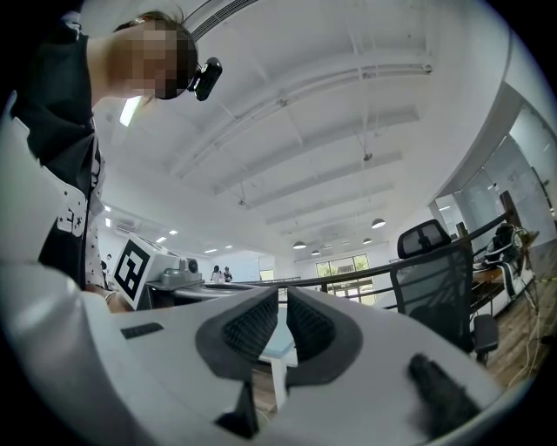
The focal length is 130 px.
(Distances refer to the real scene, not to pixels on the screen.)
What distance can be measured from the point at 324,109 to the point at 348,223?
530.6 cm

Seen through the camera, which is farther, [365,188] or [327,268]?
[327,268]

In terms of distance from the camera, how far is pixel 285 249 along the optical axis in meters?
6.779

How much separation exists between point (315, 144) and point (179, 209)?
3406 millimetres

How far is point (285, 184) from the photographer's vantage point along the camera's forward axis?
395.5 centimetres

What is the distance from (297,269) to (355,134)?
5823 millimetres

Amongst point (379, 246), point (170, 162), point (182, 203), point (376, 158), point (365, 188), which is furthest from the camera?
point (379, 246)

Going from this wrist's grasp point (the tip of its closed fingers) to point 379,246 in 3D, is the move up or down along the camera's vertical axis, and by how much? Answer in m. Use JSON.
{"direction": "down", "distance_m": 1.137}

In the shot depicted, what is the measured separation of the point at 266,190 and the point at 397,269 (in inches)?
154.23

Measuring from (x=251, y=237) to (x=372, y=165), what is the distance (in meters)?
4.675

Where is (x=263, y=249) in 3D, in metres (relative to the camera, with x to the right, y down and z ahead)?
(-0.856, 1.174, 5.329)

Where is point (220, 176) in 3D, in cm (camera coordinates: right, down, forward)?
(-165.7, -118.4, 312.2)

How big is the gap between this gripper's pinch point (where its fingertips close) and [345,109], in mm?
2981

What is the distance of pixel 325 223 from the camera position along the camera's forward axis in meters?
5.822

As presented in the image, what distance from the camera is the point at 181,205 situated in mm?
2622

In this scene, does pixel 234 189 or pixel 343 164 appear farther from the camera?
pixel 234 189

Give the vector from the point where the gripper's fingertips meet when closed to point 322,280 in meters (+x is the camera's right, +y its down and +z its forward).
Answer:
(0.409, 0.556, 1.152)

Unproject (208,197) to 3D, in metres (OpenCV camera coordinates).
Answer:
(-2.170, -0.697, 3.416)

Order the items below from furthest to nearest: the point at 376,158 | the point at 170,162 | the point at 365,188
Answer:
1. the point at 365,188
2. the point at 376,158
3. the point at 170,162

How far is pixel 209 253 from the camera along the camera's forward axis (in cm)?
554.6

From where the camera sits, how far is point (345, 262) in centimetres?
585.7

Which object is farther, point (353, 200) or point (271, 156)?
point (353, 200)

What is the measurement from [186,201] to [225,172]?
123.3 centimetres

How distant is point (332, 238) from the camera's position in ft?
20.485

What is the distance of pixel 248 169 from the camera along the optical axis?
3.097 metres

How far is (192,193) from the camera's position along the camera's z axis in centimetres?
295.3

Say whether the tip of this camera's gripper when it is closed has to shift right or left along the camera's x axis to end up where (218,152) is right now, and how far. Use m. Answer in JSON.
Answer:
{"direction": "left", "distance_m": 1.392}
